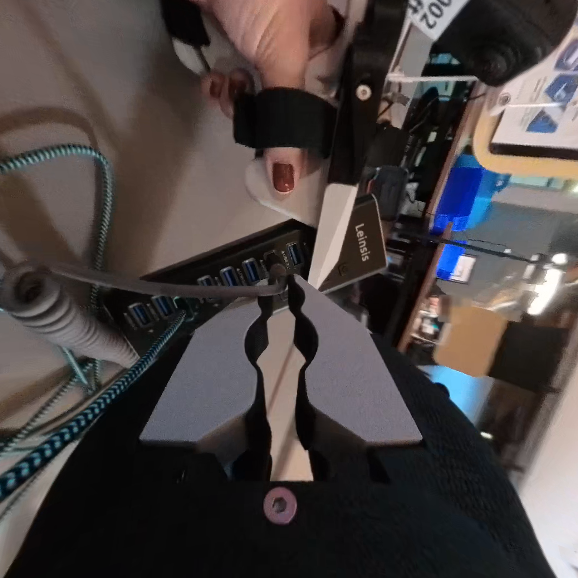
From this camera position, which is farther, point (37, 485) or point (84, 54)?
point (37, 485)

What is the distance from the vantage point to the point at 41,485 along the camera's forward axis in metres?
0.17

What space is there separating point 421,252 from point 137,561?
1.80m

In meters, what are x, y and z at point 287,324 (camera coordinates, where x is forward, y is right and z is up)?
(0.434, -0.003, -0.057)

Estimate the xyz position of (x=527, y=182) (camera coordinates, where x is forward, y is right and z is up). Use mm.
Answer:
(3384, 2674, 1168)

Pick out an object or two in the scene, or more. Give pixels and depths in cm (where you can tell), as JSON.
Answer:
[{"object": "grey coiled cable", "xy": [62, 319]}, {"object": "hub", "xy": [225, 259], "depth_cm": 16.4}]

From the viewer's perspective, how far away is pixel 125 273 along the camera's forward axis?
0.18 metres

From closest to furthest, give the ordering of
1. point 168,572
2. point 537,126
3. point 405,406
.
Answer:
point 168,572 → point 405,406 → point 537,126

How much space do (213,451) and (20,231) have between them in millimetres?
137

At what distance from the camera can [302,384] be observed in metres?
0.08

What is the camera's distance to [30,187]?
0.13m

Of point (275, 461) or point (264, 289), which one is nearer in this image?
point (264, 289)

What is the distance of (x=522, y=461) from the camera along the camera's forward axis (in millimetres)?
3048

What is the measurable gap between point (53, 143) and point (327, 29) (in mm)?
140

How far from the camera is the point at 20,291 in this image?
0.12 metres

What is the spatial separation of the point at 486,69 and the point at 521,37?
24 mm

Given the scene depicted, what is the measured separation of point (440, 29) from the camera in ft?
0.55

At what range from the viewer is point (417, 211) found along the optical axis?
2780mm
